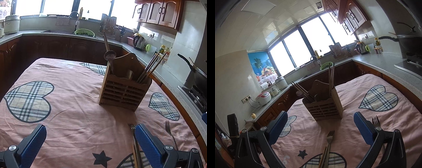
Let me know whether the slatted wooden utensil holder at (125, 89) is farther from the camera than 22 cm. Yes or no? yes
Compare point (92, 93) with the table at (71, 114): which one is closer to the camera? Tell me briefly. The table at (71, 114).
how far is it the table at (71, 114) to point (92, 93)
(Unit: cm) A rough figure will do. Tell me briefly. The distance is about 13 cm.
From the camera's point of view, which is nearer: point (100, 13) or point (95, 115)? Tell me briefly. Should be point (95, 115).
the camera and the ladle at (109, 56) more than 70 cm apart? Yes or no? no
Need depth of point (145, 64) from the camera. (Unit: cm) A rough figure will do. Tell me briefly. About 93 cm from the camera.
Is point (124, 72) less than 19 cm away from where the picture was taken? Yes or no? no
